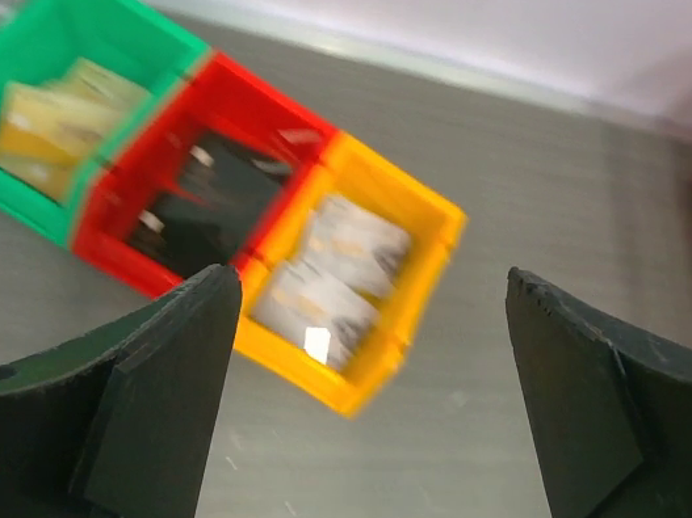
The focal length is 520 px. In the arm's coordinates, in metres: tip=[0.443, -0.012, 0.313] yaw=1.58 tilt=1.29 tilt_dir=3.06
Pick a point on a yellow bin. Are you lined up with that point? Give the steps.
Yellow bin: pixel (353, 172)
Going straight down, the gripper lands at: (272, 371)
Gap right in the picture: about 0.052 m
Gap up in the picture: about 0.159 m
Picture right, in the arm's axes = (cos(yaw), sin(yaw)) = (cos(1.58), sin(1.58)) = (-0.009, 1.000)
Picture up, in the arm's axes = (-sin(yaw), cos(yaw)) = (-1.000, -0.009)
Move = gap right * picture right + gap up * picture up = 0.052 * (-0.009, 1.000) + 0.159 * (-1.000, -0.009) = (-0.159, 0.051) m
Target = tip + move = (0.443, -0.012) + (-0.159, 0.051) = (0.284, 0.039) m
Distance to move = sqrt((-0.159)^2 + 0.051^2) = 0.167 m
Lined up (within 0.02 m)? 0.167 >= 0.02, so no
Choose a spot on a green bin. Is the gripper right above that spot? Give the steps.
Green bin: pixel (80, 16)
Going straight down, the gripper lands at: (272, 371)
Gap right in the picture: about -0.174 m
Gap up in the picture: about 0.262 m
Picture right, in the arm's axes = (cos(yaw), sin(yaw)) = (cos(1.58), sin(1.58)) = (-0.009, 1.000)
Picture up, in the arm's axes = (-sin(yaw), cos(yaw)) = (-1.000, -0.009)
Move = gap right * picture right + gap up * picture up = -0.174 * (-0.009, 1.000) + 0.262 * (-1.000, -0.009) = (-0.260, -0.176) m
Target = tip + move = (0.443, -0.012) + (-0.260, -0.176) = (0.183, -0.188) m
Distance to move = sqrt((-0.260)^2 + (-0.176)^2) = 0.314 m
Lined up (within 0.02 m)? 0.314 >= 0.02, so no
